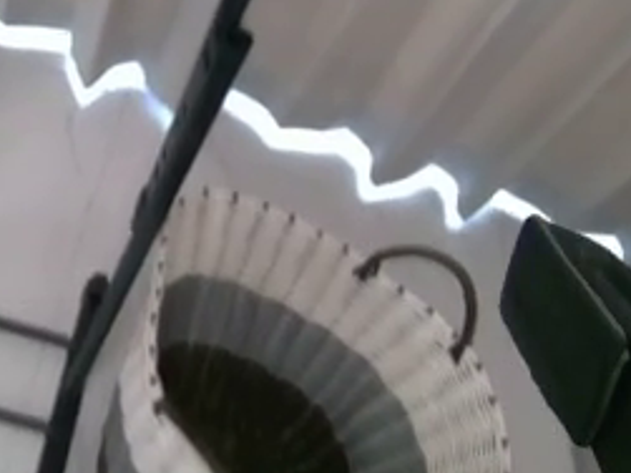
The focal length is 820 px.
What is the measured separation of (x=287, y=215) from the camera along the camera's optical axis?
3.046 ft

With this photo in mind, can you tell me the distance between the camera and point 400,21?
1405 millimetres

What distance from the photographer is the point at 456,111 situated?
1.518 metres

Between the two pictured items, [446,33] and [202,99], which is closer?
[202,99]

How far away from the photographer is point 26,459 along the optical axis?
43.04 inches

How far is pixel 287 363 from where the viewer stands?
1114 mm

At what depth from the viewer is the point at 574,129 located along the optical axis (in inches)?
59.72

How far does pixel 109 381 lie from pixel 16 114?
530mm

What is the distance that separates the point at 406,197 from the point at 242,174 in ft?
1.111

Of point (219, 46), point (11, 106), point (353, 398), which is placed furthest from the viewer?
point (11, 106)

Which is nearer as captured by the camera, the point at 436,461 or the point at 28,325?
the point at 436,461

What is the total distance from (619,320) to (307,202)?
1.391m

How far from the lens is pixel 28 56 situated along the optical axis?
1.466 metres

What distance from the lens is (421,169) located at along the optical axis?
5.391 ft

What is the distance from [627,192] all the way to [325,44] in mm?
633

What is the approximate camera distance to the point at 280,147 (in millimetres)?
1599

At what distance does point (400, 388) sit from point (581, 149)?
28.83 inches

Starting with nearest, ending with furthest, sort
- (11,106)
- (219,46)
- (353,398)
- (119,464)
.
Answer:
(219,46), (119,464), (353,398), (11,106)

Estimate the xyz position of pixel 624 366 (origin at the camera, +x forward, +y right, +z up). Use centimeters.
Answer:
(17.5, 6.0, -2.6)

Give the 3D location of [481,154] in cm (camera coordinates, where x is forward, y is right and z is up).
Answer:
(159.4, 29.3, 15.1)

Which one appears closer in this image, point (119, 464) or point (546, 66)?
point (119, 464)

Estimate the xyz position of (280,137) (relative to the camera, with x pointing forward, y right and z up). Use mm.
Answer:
(1600, -75, 194)

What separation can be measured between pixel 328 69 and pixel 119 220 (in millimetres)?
461
